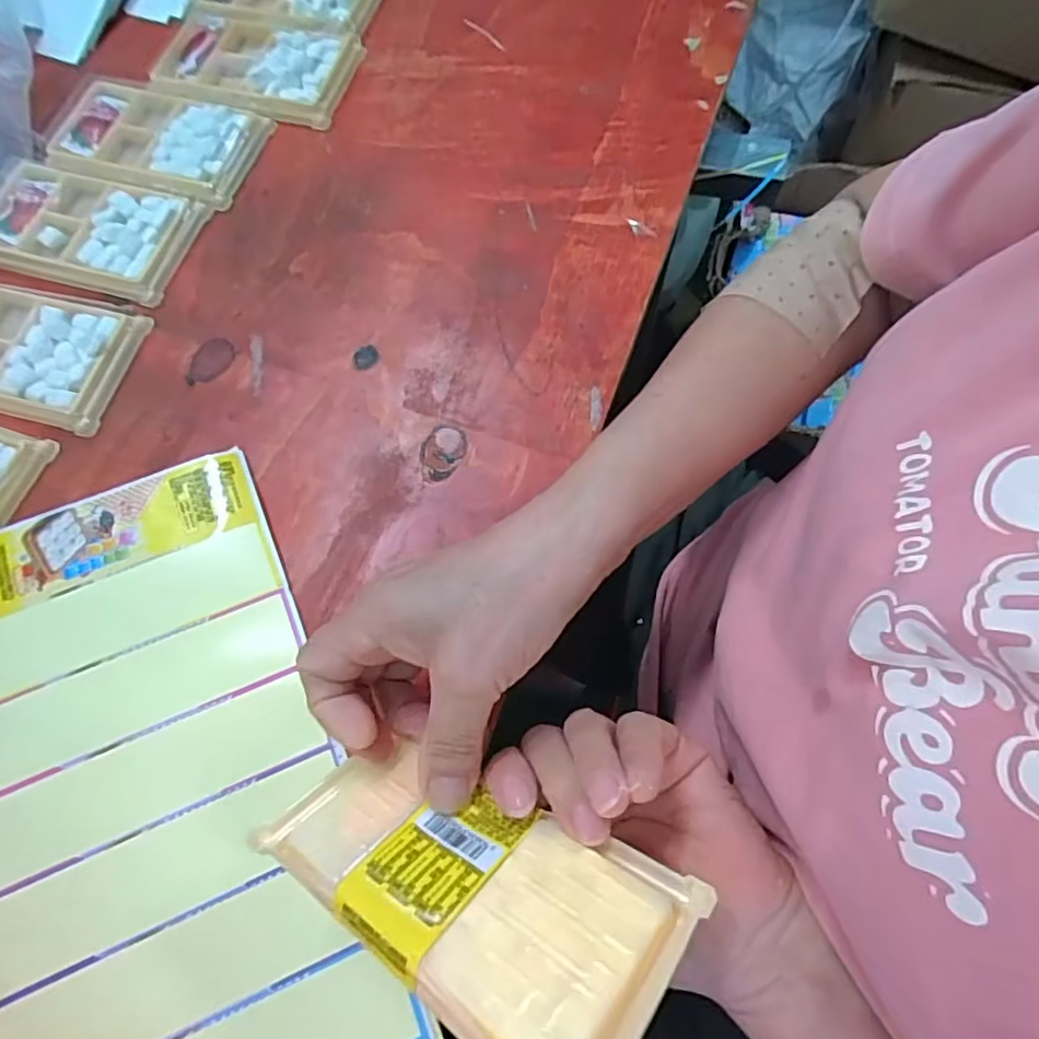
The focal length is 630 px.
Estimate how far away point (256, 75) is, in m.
0.423
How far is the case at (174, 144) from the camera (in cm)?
41.2
